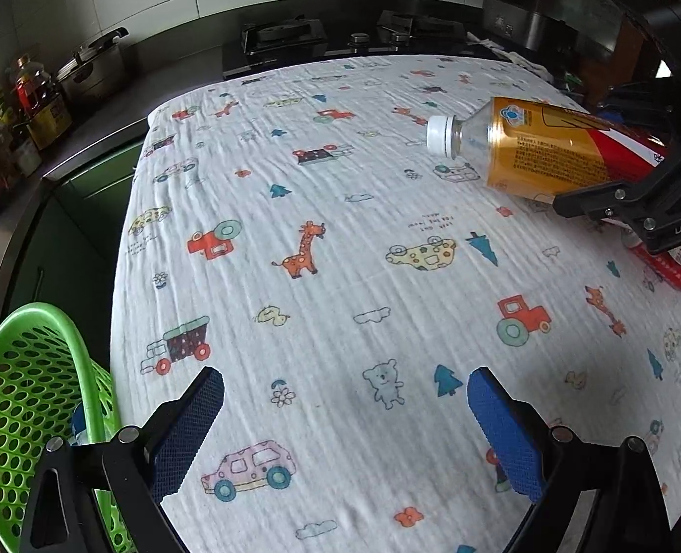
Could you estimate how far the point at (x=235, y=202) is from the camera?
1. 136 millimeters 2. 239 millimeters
2
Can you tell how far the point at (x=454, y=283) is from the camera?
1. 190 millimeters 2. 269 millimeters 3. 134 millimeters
1
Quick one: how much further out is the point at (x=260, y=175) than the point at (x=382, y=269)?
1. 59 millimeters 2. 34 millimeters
1
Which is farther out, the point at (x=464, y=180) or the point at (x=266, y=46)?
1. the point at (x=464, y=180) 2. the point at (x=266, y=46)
2
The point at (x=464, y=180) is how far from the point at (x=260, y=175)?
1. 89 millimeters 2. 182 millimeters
2
